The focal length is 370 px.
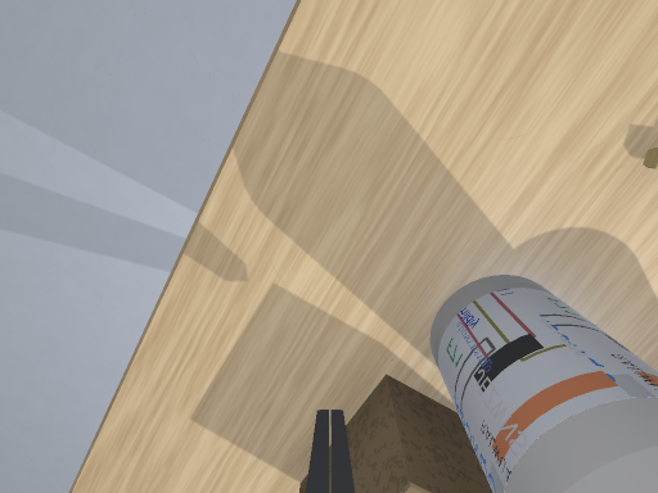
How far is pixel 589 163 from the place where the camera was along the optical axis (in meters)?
0.154

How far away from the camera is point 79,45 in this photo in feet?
3.195

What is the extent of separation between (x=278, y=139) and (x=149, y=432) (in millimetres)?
172

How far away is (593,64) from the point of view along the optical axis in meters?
0.143

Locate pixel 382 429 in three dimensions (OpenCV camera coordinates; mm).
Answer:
(24, 81, 162)

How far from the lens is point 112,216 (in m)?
1.113

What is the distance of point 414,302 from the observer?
0.175m

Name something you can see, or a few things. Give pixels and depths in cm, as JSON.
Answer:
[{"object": "bottle", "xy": [546, 392], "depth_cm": 10.3}]

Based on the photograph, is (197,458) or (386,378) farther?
(197,458)

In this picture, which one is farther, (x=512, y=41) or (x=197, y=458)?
(x=197, y=458)

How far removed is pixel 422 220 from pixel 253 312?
9.0 centimetres

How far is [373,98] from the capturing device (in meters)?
0.148

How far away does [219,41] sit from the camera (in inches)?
38.08

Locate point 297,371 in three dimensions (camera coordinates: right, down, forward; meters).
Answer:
(-0.016, 0.064, 0.187)

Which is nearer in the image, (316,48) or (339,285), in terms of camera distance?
(316,48)

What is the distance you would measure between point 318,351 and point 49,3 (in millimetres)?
1248

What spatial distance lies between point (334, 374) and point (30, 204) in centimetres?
130.3

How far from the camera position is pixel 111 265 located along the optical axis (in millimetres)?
1160
